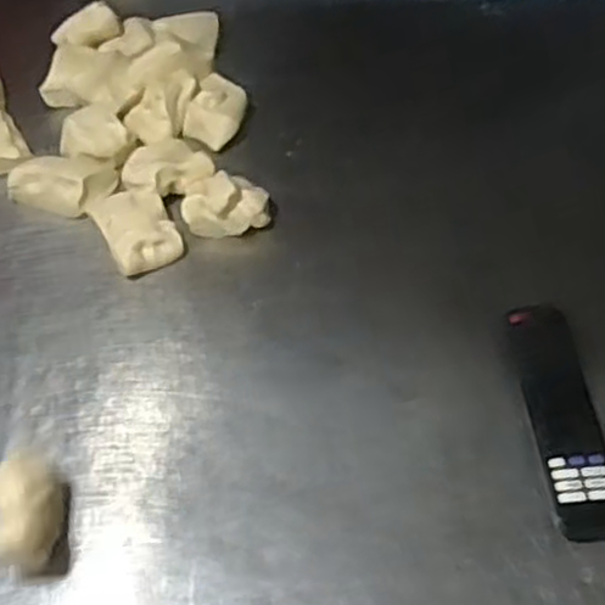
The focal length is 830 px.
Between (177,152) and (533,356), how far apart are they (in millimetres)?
347

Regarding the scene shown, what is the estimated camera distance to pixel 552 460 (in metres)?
0.566

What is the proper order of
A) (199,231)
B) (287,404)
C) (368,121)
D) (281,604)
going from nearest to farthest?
(281,604)
(287,404)
(199,231)
(368,121)

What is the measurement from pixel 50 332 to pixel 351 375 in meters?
0.240

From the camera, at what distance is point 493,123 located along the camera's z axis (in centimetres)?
77.1

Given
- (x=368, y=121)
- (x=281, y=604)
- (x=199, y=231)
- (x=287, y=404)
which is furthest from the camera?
(x=368, y=121)

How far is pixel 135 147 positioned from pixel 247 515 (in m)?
0.360

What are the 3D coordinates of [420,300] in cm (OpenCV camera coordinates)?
(9.6, -0.2, 67.8)

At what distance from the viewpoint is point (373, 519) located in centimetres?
55.9

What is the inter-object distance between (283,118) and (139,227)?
19.0cm

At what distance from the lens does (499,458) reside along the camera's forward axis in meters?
0.584

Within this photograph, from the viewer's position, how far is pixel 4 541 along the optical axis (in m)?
0.499

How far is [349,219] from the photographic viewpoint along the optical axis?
2.362 feet

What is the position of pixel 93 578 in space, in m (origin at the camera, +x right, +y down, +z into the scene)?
(-0.139, 0.184, 0.540)

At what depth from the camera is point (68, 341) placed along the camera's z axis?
25.57 inches

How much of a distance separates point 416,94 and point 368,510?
41.6 cm

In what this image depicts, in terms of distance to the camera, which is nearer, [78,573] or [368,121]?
[78,573]

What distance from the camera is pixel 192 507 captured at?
0.568 m

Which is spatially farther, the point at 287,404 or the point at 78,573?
the point at 287,404

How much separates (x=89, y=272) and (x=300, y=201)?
18.9cm

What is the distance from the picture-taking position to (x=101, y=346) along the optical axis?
643 millimetres

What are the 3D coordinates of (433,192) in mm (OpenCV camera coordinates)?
(116, -96, 741)

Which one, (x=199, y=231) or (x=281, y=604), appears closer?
(x=281, y=604)
